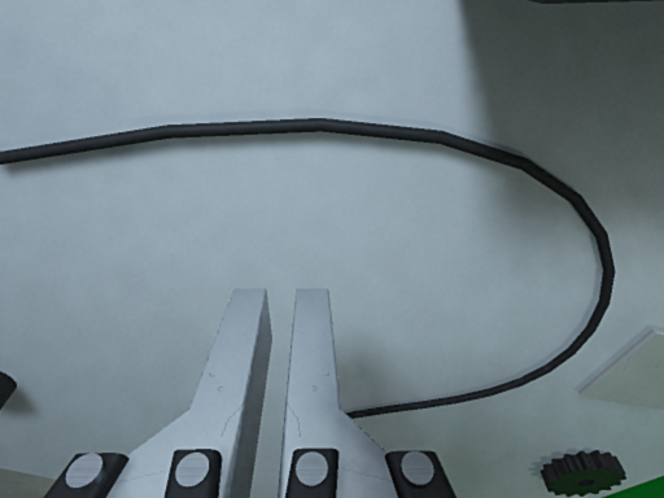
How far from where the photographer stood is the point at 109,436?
21.8 centimetres

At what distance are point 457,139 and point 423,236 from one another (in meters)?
0.036

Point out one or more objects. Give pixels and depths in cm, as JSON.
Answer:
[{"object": "gear", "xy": [582, 474], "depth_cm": 22.5}, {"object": "tile", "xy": [633, 375], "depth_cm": 17.4}]

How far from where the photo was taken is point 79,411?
0.201 m

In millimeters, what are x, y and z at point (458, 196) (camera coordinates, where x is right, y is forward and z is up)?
(40, 119, 16)

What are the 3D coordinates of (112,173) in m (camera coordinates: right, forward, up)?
(-0.066, 0.115, 0.023)

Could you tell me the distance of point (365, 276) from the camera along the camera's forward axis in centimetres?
14.1

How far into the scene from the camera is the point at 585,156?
11.1cm

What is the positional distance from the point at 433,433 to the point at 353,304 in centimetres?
11.6

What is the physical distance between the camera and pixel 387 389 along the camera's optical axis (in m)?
0.187

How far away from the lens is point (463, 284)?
0.469 ft

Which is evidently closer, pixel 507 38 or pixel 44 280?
pixel 507 38

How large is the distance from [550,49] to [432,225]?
56 mm

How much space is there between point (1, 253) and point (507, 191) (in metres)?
0.173

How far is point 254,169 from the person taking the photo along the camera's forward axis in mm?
114

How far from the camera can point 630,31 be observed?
0.299 feet

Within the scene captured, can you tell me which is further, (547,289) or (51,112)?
(547,289)

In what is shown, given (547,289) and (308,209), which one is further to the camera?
(547,289)
